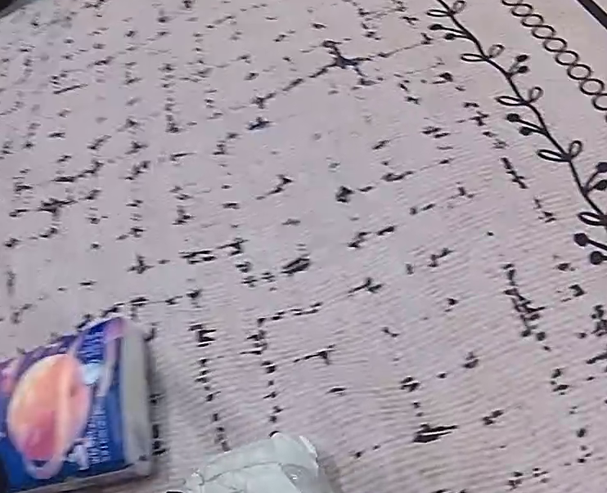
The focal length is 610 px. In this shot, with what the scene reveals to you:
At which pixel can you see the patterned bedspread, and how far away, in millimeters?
(421, 191), 219 millimeters

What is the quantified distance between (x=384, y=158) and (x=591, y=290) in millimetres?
94

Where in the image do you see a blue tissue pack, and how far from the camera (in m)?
[65,412], 0.179 m

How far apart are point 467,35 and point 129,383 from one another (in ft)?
0.69

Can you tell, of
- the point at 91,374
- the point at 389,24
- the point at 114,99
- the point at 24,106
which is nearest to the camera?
the point at 91,374

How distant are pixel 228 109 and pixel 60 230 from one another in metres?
0.10

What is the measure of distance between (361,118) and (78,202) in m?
0.13

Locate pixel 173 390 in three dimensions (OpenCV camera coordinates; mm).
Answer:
(-44, 48, 198)

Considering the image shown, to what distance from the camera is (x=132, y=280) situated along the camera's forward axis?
0.23 metres

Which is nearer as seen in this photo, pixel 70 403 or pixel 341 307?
pixel 70 403

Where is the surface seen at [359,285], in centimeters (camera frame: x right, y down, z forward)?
(1.9, 1.3, 20.5)

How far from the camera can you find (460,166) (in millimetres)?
220

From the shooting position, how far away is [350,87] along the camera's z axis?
0.27m

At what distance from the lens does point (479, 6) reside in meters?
0.28

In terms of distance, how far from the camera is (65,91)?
0.34 meters

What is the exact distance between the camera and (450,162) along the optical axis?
22.3 cm

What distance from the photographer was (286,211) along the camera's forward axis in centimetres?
23.5

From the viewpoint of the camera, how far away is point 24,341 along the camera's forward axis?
23.2 cm
